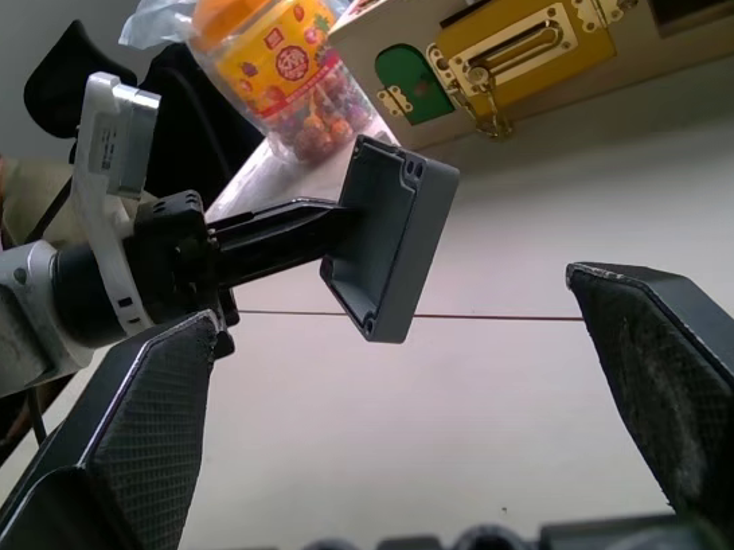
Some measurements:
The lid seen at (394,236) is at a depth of 19cm.
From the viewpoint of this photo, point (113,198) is 19cm away.
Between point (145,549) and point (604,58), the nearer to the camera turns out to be point (145,549).
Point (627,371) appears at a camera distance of 8cm.
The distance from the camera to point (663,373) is 7cm.
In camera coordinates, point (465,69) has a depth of 38cm.
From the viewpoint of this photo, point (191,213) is 20cm away.
